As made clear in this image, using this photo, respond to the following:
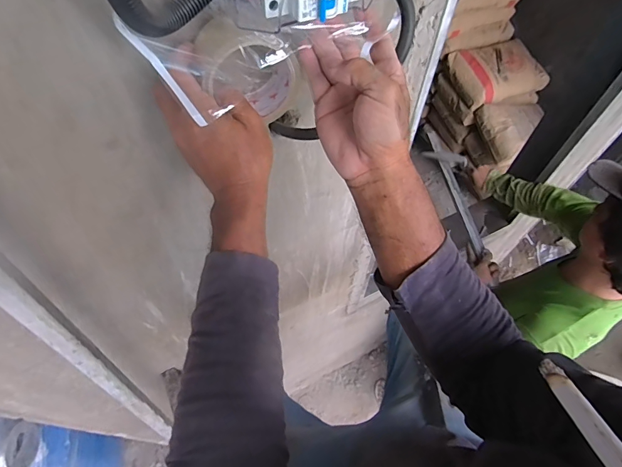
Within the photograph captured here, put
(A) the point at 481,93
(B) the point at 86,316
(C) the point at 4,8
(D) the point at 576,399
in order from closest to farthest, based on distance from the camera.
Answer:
1. (D) the point at 576,399
2. (C) the point at 4,8
3. (B) the point at 86,316
4. (A) the point at 481,93

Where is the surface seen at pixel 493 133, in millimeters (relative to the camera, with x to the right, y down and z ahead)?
(1028, -562, 2102)

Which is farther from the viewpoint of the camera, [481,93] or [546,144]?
[481,93]

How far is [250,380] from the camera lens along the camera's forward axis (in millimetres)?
311

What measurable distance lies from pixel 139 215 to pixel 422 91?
0.441 metres

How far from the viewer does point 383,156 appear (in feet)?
1.044

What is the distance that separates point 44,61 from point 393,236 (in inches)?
12.92

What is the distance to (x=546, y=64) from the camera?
7.460 ft

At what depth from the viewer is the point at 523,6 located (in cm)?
218.3

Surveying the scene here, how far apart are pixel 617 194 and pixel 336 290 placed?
687 mm

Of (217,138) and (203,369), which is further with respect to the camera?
(217,138)

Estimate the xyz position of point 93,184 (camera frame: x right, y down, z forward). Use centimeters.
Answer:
(-24.6, -5.5, 44.2)

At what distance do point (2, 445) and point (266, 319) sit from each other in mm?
1099

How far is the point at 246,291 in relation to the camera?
328 millimetres

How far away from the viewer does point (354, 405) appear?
80.36 inches

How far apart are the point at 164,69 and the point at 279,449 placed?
1.076 ft

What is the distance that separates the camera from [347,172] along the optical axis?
340 millimetres

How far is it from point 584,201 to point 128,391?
1.220 m

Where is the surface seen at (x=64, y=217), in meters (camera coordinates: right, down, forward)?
(-0.287, -0.019, 0.457)

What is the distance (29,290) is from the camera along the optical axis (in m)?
0.380

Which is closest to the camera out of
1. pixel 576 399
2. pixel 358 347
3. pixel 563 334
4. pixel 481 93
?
pixel 576 399

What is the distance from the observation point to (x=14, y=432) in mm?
1041
